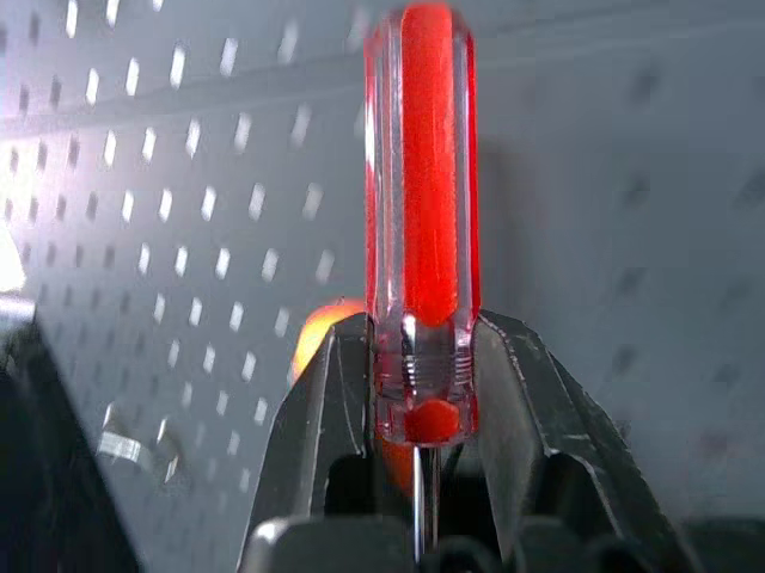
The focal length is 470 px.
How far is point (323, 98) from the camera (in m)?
0.152
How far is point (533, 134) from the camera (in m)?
0.128
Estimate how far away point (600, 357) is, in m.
0.143
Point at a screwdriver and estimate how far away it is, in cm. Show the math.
Pixel: (423, 273)
Endpoints: (367, 282), (478, 281)
Size in pixels = √((478 - 367)² + (282 - 281)²) = 111 px
True size ≈ 2.2 cm
Distance = focal length · true size / size in pixels = 470 · 2.2 / 111 = 9.3 cm
